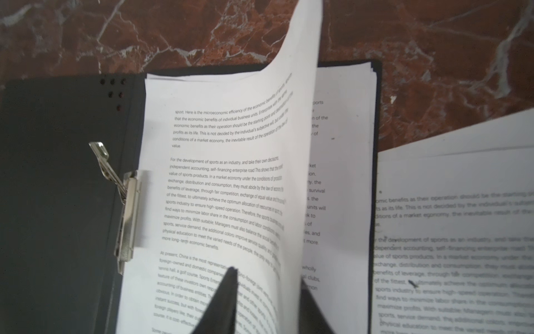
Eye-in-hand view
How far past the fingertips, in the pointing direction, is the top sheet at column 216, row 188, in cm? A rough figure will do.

That'd be 9 centimetres.

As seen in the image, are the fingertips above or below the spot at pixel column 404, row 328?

In the image, the fingertips are above the spot at pixel column 404, row 328.

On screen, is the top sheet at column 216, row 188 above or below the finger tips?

The top sheet at column 216, row 188 appears above the finger tips in the picture.

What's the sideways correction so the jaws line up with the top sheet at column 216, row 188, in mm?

Looks like 39 millimetres left.

